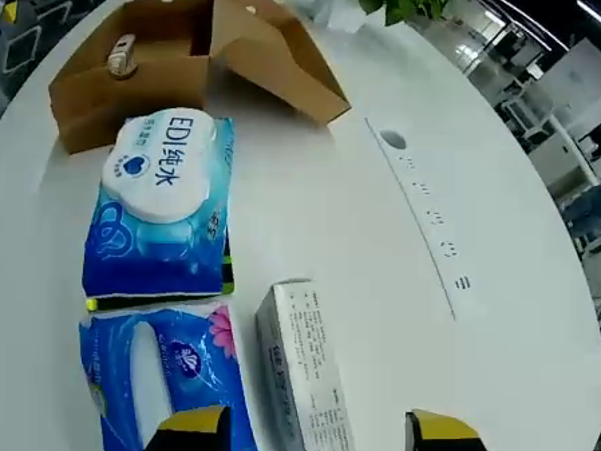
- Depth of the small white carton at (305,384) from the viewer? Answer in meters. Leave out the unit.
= 0.125
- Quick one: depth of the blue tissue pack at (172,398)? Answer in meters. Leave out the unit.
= 0.105
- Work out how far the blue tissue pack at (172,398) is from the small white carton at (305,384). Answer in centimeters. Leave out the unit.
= 6.8
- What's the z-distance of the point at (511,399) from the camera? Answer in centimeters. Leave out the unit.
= 21.7
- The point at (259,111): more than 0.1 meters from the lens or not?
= Yep.
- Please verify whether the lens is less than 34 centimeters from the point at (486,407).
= Yep.
